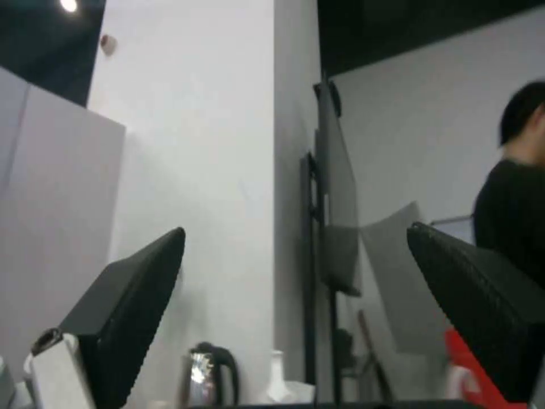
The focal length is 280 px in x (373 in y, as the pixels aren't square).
Say the depth of point (515, 132). (Unit: meters)
Answer: I'd estimate 1.12 m.
Is the camera more than 0.69 m away from point (34, 184)? Return a boolean.
Answer: true
Is the distance from the camera to point (406, 169) greater than the distance to point (142, 122)? Return a boolean.
Answer: true
Tell me the distance between the camera and point (356, 54). (Unit: meters)
Answer: It's 3.72 m away.
What's the distance to point (35, 255) from the camera position? (Unit: meters)
Answer: Roughly 1.09 m.
